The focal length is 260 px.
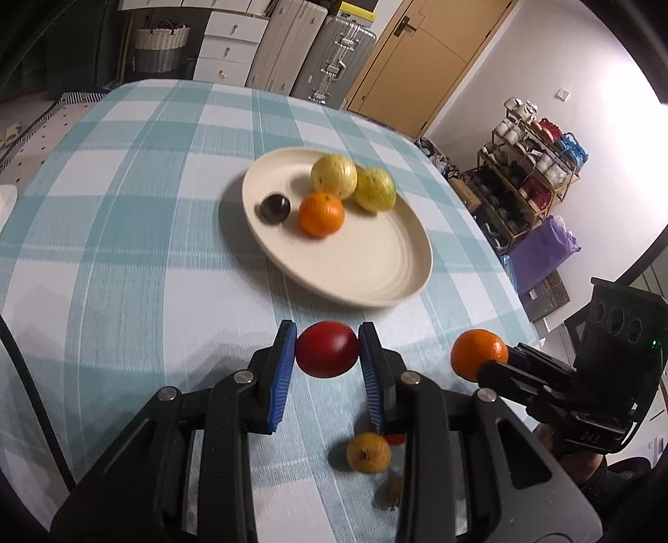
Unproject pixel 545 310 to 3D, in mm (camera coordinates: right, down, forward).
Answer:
(1750, 387, 1478)

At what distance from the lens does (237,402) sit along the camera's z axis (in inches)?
2.63

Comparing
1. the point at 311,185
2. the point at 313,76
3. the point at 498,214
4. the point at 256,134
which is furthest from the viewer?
the point at 498,214

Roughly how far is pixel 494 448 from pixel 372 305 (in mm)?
182

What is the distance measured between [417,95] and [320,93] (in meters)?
1.531

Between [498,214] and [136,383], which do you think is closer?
[136,383]

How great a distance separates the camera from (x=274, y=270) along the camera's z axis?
24.2cm

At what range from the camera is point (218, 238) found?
23.3 centimetres

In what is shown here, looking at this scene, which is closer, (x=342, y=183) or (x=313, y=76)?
(x=342, y=183)

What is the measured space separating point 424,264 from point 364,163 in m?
0.259

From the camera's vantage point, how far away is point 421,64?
2142 mm

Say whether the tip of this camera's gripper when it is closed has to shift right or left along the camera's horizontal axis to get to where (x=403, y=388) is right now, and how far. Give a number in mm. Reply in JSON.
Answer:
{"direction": "right", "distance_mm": 26}

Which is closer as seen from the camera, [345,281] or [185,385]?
[185,385]

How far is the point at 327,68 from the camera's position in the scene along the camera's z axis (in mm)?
1568

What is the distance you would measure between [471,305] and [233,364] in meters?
0.344

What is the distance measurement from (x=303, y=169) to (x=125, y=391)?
1.088ft

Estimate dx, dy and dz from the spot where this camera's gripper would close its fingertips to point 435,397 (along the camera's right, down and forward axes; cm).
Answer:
(3.3, 0.7, -6.5)

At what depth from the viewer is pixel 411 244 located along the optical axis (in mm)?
341

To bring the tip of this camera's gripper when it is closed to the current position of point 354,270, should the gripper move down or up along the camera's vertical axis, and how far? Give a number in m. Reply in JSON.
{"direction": "up", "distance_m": 0.026}

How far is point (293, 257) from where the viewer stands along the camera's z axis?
0.254m

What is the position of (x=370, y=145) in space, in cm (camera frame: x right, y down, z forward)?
(9.9, -26.8, 54.5)

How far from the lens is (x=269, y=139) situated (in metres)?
0.383

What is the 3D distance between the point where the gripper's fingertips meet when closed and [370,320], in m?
0.134

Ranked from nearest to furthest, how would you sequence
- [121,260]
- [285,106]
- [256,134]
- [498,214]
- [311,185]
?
[121,260] → [311,185] → [256,134] → [285,106] → [498,214]

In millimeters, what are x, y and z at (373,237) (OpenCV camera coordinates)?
(59, -31, 327)

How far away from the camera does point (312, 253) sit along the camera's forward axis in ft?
0.880

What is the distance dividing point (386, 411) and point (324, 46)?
2115mm
